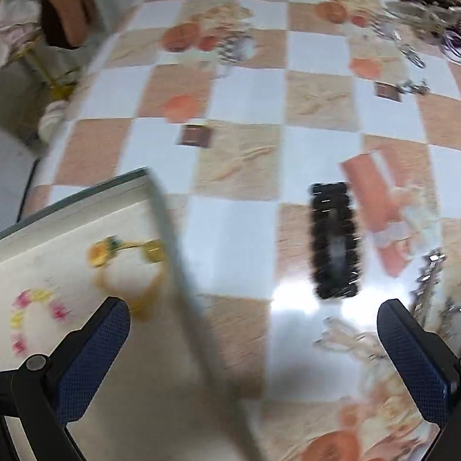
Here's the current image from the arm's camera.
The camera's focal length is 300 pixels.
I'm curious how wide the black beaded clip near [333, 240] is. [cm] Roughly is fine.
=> 3 centimeters.
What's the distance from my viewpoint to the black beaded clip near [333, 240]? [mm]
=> 192 millimeters.
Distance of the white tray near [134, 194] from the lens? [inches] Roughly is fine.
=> 7 inches.
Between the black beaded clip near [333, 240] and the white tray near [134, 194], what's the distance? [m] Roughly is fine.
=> 0.13 meters.
